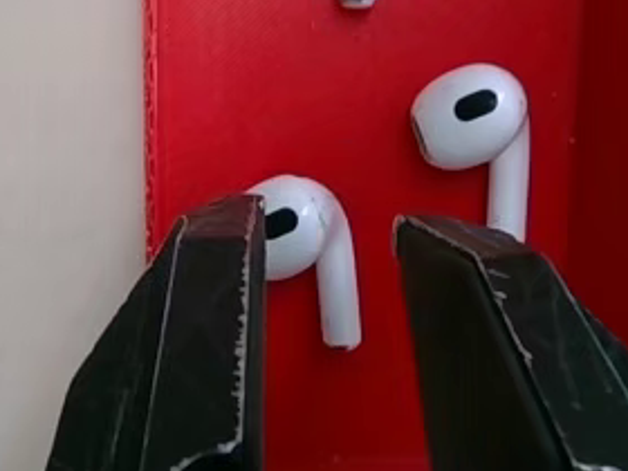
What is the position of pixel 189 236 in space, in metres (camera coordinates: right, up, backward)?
(-0.012, 0.000, -0.082)

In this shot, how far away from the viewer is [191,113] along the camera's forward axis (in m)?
0.138

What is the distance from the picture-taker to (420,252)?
95 millimetres

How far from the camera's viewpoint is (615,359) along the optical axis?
2.84 inches

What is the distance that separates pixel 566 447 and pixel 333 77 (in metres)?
0.087

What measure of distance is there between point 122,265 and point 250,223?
2.37 inches

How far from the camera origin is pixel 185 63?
0.446 feet

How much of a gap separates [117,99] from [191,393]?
0.081m

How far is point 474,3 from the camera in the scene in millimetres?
141

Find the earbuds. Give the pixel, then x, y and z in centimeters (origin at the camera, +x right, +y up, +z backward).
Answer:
(303, 236), at (-0.2, 0.0, -13.4)

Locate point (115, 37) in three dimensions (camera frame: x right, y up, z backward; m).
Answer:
(-0.031, 0.031, -0.134)

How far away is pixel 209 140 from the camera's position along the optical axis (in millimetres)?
139

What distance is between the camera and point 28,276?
5.48 inches

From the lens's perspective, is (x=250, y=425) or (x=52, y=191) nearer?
(x=250, y=425)

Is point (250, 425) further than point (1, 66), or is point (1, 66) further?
point (1, 66)

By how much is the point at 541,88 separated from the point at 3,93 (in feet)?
0.282

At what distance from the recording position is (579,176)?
0.482 ft
